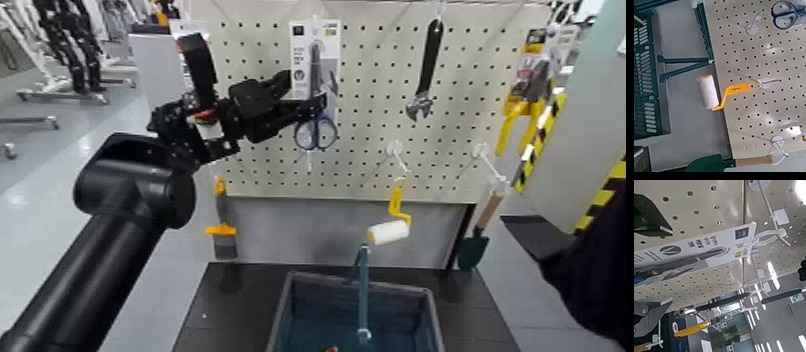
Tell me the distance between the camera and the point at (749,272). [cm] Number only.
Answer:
43.7
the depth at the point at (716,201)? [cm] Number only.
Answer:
20.8
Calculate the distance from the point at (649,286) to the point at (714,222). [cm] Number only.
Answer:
21.2
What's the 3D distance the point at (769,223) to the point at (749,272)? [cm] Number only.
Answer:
19.1
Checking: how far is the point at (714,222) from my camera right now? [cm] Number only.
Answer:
24.0
